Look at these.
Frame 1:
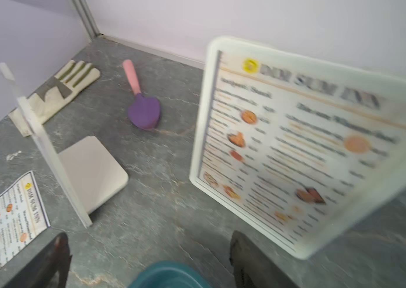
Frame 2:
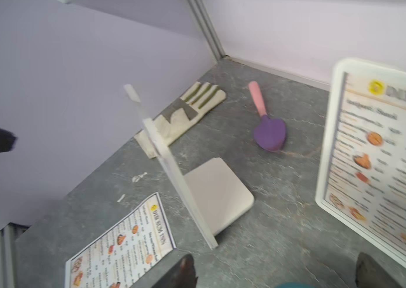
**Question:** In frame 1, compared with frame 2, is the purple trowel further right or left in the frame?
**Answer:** Left.

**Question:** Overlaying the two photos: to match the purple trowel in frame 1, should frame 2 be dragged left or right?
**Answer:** Left.

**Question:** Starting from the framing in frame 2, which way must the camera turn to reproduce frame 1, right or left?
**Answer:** Right.

